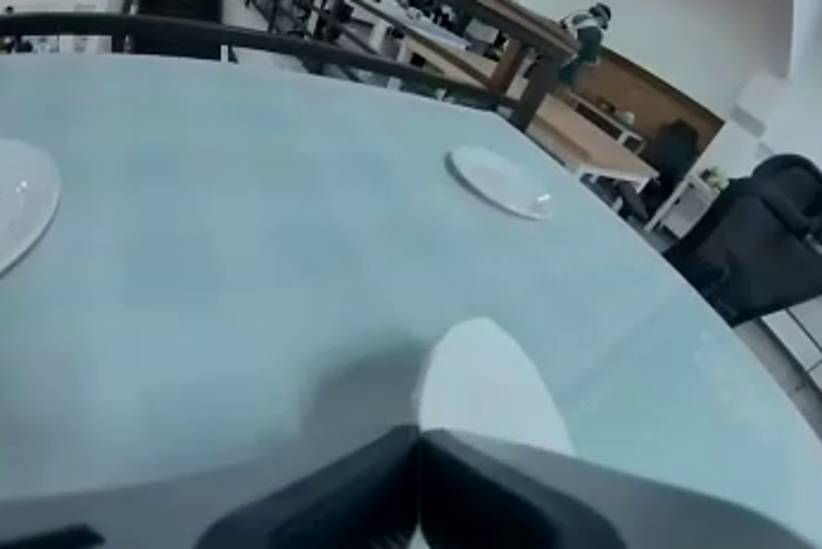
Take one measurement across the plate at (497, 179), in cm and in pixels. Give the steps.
Physical size ≈ 16.0 cm
Edges: (452, 152), (552, 212)
Size in pixels = √((552 - 452)² + (212 - 152)²) = 117 px
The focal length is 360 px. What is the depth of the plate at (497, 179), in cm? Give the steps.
Distance = focal length · physical size / size in pixels = 360 · 16.0 / 117 = 49.2 cm
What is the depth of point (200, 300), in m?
0.176
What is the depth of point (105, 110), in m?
0.251
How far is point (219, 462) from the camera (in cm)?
12.6
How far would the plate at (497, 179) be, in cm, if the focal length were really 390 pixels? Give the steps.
Distance = focal length · physical size / size in pixels = 390 · 16.0 / 117 = 53.3 cm
